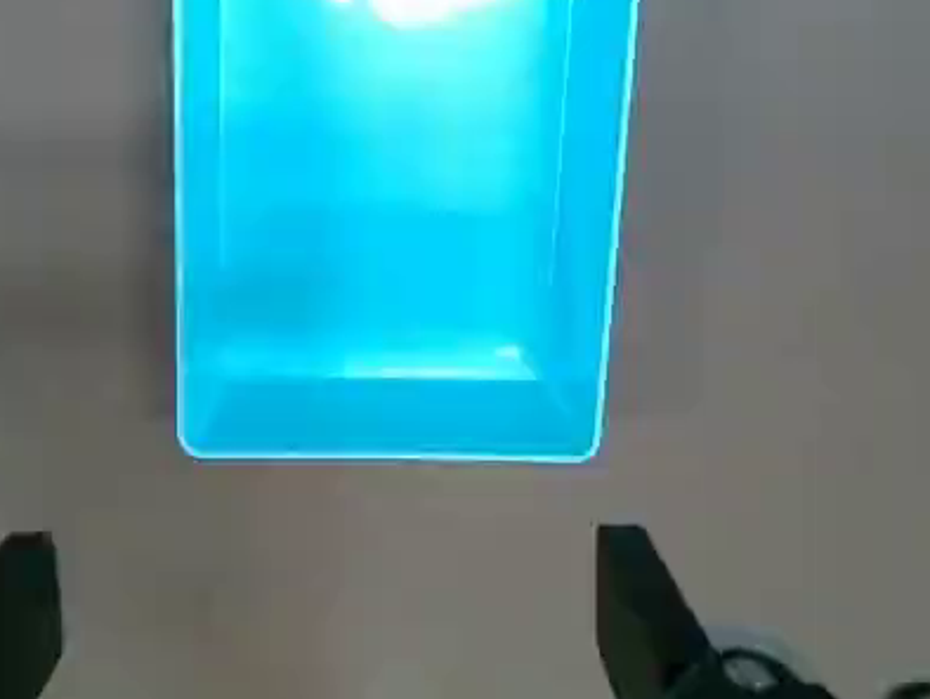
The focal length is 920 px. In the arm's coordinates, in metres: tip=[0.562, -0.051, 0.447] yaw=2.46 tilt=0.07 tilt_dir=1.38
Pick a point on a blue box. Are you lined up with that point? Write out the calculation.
Blue box: at (395, 164)
Going straight down, the gripper lands at: (350, 177)
Offset right in the image ~ 0.028 m
Offset up in the image ~ 0.008 m
Image right, in the arm's axes = (cos(yaw), sin(yaw)) = (cos(2.46), sin(2.46)) = (-0.777, 0.630)
Image up, in the arm's axes = (-sin(yaw), cos(yaw)) = (-0.630, -0.777)
Move = offset right * image right + offset up * image up = 0.028 * (-0.777, 0.630) + 0.008 * (-0.630, -0.777) = (-0.027, 0.011) m
Target = tip + move = (0.562, -0.051) + (-0.027, 0.011) = (0.535, -0.040) m
Length of the move = sqrt((-0.027)**2 + 0.011**2) = 0.029 m
Lined up (within 0.02 m)? 0.029 >= 0.02, so no
